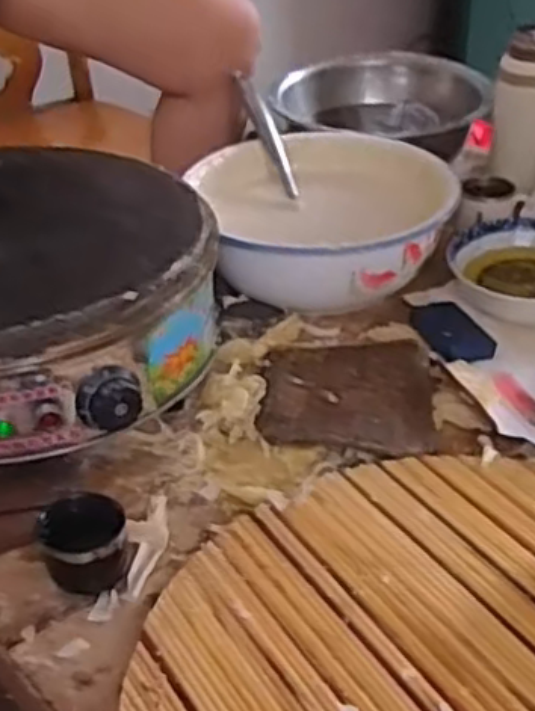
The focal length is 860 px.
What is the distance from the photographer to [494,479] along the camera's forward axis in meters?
0.68

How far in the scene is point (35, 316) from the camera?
669mm

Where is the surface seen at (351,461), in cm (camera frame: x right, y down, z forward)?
(7.2, 9.3, 72.2)

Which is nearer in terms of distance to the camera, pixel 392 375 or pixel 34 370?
pixel 34 370

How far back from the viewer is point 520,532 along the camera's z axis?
632 mm

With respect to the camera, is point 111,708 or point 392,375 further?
point 392,375

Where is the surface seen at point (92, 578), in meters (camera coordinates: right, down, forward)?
(-0.128, 0.167, 0.620)

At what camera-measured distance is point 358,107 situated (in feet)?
4.22

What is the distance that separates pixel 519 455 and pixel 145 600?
341mm

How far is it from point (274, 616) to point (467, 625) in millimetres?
132

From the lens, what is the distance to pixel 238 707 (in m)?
0.52

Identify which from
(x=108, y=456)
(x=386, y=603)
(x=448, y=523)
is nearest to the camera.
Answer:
(x=386, y=603)

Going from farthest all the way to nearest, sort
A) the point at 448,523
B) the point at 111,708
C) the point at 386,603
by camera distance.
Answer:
the point at 448,523 > the point at 386,603 > the point at 111,708

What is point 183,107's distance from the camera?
118.4 cm

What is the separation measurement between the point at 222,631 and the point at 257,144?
0.65 meters

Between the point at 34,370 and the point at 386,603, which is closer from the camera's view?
the point at 386,603

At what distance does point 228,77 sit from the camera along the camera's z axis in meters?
1.15

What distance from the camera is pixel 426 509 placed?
66.1 centimetres

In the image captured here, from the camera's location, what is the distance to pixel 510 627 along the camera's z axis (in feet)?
1.80

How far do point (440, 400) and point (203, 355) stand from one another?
219mm

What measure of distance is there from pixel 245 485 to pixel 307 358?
0.17 meters

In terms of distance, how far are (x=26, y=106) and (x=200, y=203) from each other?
106.3 cm

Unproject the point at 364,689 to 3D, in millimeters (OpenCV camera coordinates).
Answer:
(62, 212, 516)
